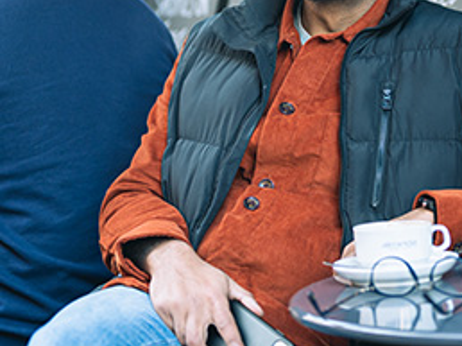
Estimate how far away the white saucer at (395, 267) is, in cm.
191.7
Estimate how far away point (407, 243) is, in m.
1.934
